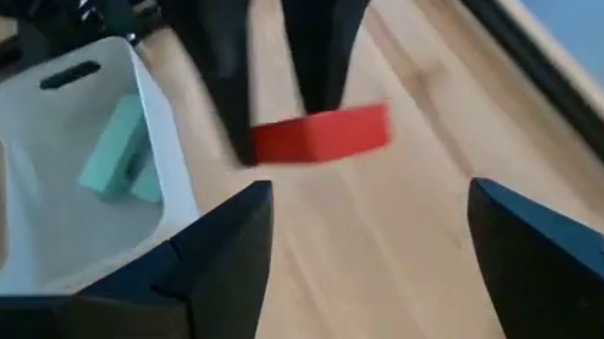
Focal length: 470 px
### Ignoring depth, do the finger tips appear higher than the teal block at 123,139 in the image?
No.

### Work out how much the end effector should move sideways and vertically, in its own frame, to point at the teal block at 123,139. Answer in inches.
7.9 inches to the left, then 4.4 inches down.

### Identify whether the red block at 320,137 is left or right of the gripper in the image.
Left.

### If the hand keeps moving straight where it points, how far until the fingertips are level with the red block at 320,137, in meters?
0.033 meters.

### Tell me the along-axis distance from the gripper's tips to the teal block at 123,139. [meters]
0.295 meters.

